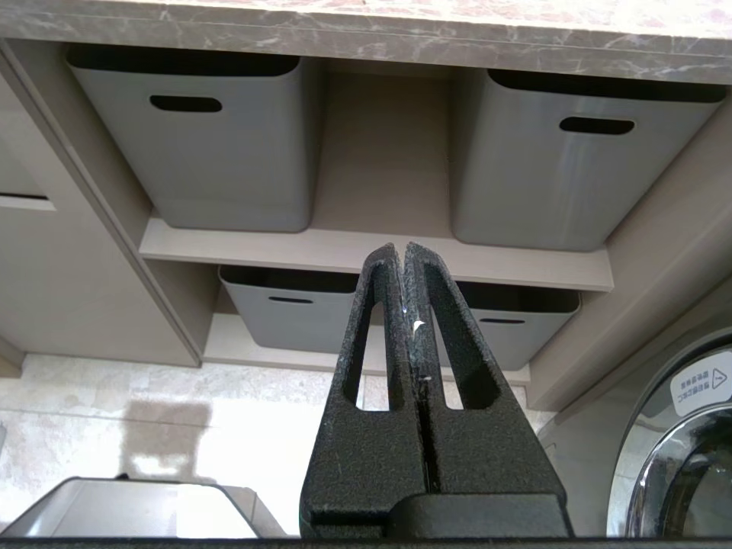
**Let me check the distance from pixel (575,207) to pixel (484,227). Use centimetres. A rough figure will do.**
12 centimetres.

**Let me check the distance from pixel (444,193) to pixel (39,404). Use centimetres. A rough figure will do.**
98 centimetres.

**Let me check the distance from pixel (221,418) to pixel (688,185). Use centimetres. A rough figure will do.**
94 centimetres.

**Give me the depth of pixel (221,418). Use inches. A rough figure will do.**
42 inches.

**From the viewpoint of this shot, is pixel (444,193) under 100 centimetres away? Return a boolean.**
True

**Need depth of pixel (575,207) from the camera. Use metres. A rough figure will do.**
0.66 metres.

